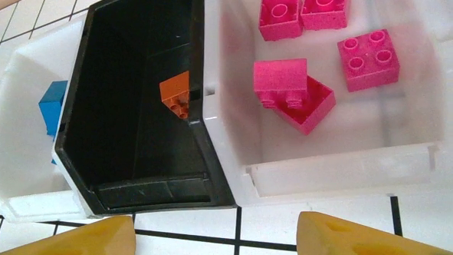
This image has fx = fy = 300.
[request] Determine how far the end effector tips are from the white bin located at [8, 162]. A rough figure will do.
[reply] Looks like 28 cm.
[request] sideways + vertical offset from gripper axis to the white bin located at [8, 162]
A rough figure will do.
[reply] Shift 20 cm left and 10 cm down.
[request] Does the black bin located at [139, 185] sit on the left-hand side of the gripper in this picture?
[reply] yes
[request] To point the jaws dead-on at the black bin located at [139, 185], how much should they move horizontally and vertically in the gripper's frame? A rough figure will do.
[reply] Move 5 cm left and 7 cm down.
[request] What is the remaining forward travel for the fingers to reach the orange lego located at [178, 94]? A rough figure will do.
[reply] 16 cm forward.
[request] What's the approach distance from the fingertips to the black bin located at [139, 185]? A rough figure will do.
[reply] 10 cm along the approach axis.
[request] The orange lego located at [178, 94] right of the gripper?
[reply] no
